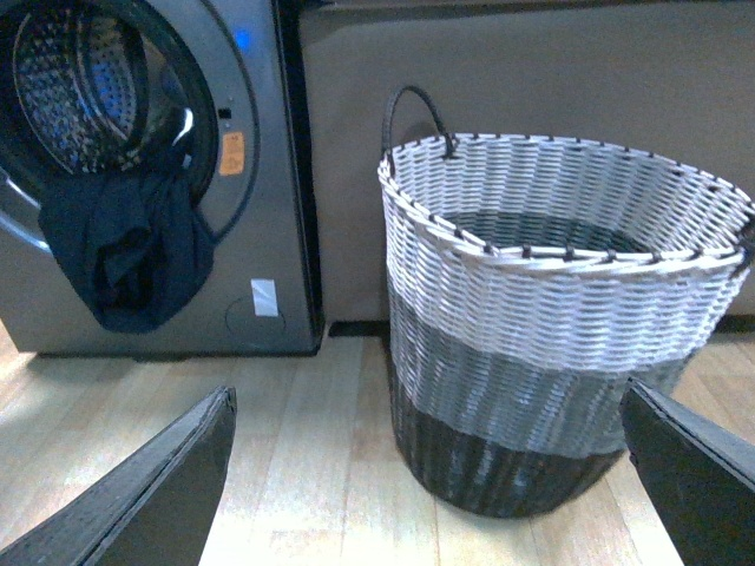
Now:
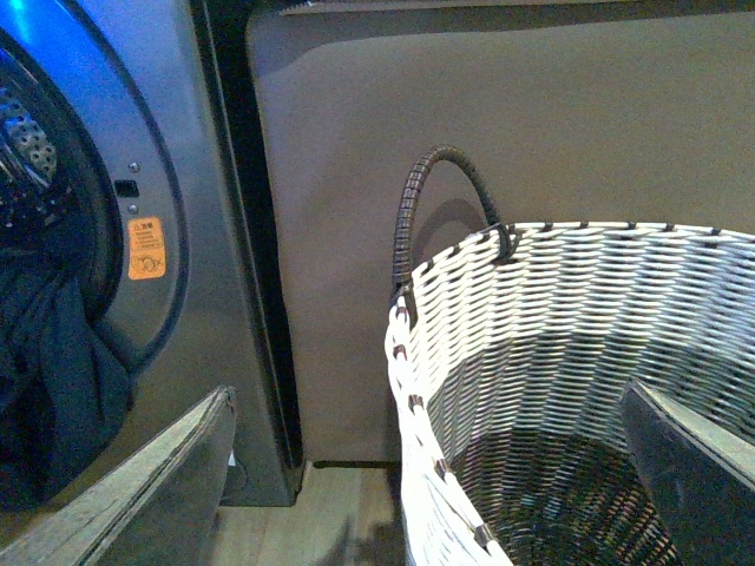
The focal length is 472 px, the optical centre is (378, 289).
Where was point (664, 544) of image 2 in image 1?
on the gripper
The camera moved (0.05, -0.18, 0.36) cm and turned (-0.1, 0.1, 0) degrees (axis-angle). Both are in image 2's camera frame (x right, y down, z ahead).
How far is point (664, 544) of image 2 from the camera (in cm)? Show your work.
Match in image 1: it moves with the camera, so can't triangulate
Estimated depth ≈ 8.3 cm
